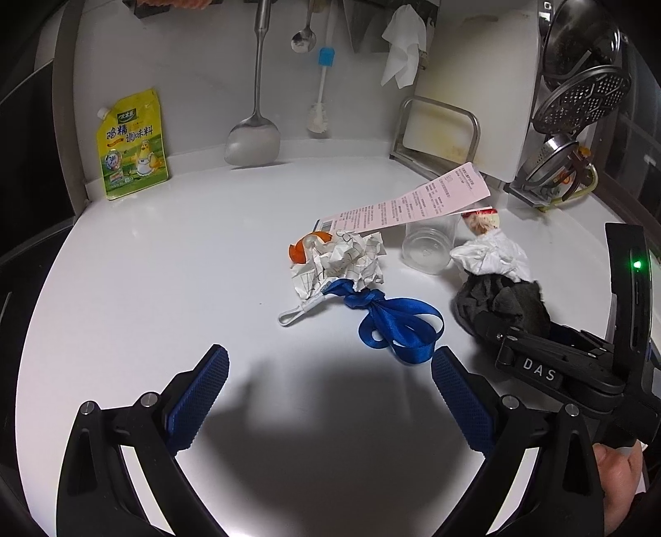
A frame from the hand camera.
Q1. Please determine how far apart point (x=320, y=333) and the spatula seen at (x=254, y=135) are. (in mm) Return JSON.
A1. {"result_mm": 334}

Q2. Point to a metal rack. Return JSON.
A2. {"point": [476, 140]}

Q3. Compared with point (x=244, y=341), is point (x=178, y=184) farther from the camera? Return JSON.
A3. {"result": true}

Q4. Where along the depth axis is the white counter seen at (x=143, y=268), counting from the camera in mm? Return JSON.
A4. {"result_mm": 205}

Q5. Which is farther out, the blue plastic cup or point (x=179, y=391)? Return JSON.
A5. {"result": null}

